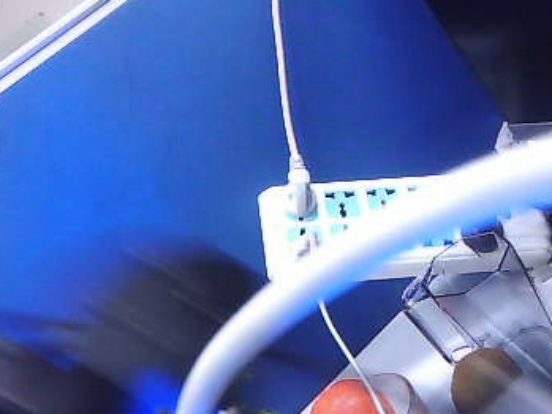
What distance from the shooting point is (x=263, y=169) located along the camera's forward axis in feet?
2.40

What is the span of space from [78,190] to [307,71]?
259 mm

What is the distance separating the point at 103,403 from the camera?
0.18m

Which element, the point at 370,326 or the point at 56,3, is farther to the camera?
the point at 56,3

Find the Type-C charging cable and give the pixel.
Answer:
(446, 203)

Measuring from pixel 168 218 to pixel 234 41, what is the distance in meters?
0.19

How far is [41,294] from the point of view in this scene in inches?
26.01

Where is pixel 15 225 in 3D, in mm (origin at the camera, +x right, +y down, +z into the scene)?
(-234, 16, 646)

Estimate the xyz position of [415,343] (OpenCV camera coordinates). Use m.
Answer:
(0.141, 0.137, 0.746)

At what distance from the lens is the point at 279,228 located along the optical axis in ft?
2.26

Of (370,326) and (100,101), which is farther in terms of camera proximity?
(370,326)

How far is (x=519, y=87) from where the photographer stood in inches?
20.26

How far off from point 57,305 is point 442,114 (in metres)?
0.45

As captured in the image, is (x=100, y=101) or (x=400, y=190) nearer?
(x=100, y=101)

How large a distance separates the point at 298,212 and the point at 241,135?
0.327ft

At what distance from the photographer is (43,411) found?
0.19 metres

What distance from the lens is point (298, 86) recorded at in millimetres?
732

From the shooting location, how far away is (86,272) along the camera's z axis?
26.52 inches
